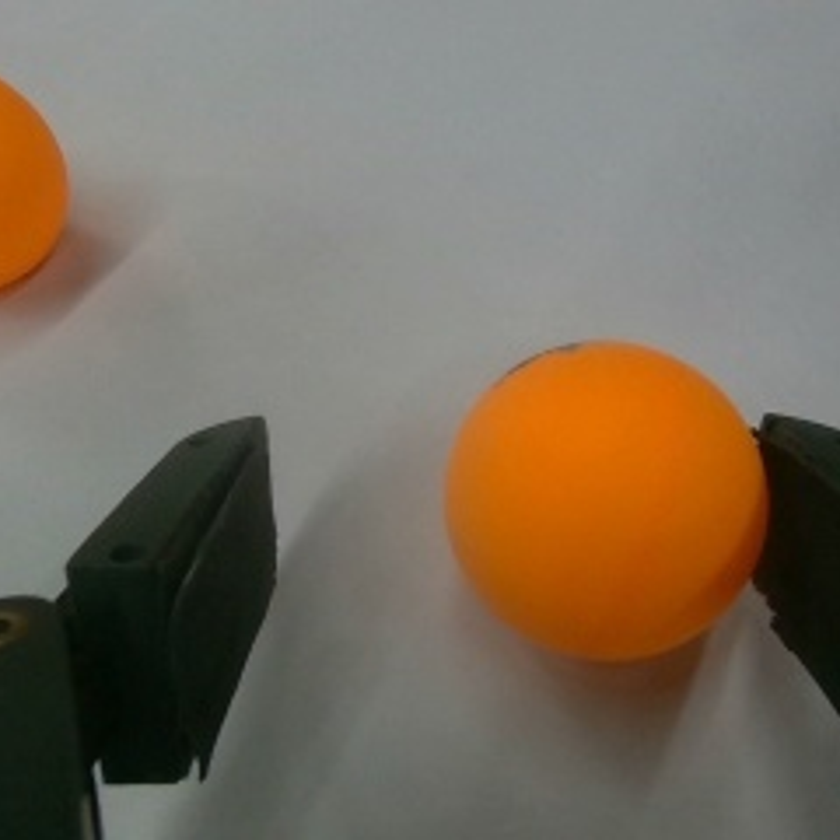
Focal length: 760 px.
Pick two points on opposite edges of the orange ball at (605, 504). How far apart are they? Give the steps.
True size ≈ 3.8 cm
Opposite edges: (605, 344), (605, 659)
Size in pixels = 659 - 344 = 315 px
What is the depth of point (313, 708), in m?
0.10
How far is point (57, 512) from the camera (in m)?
0.12
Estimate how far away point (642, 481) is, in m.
0.08
